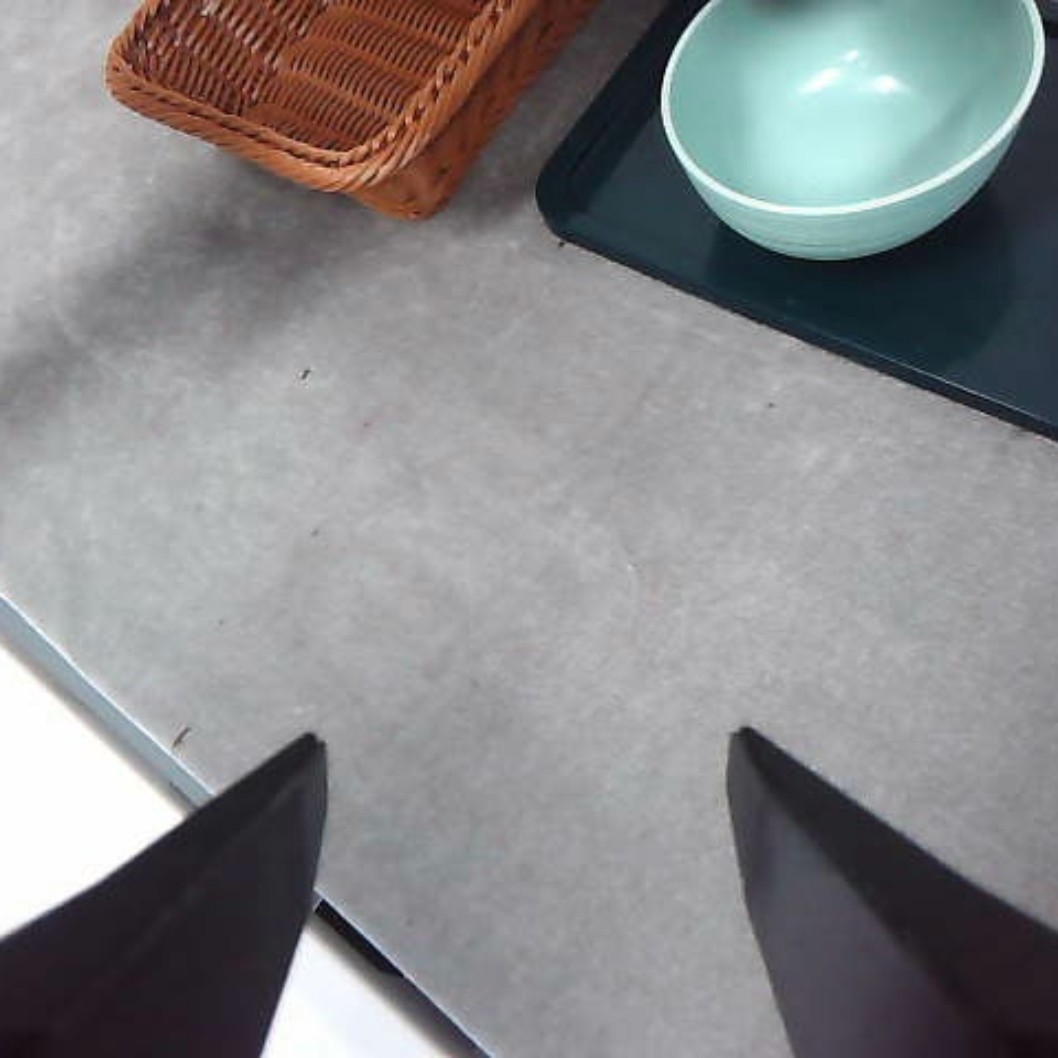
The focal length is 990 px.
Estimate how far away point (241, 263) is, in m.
0.469
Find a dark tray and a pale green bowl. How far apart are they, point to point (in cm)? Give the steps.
Dark tray: pixel (1050, 307), depth ~ 33.2 cm
Pale green bowl: pixel (836, 126), depth ~ 38.4 cm
Difference across the image ~ 9.8 cm
Depth difference = 38.4 - 33.2 = 5.2 cm
Straight-line distance = sqrt(difference across the image**2 + depth difference**2) = sqrt(9.8**2 + 5.2**2) = 11.1 cm
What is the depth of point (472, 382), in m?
0.399
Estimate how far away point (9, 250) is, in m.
0.528
